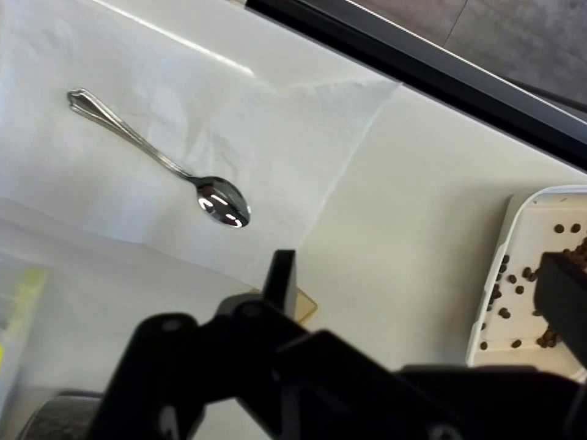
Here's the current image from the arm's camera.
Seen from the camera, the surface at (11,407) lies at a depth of 0.52 m.
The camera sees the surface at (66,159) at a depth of 0.39 m.
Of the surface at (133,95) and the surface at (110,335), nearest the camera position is the surface at (133,95).
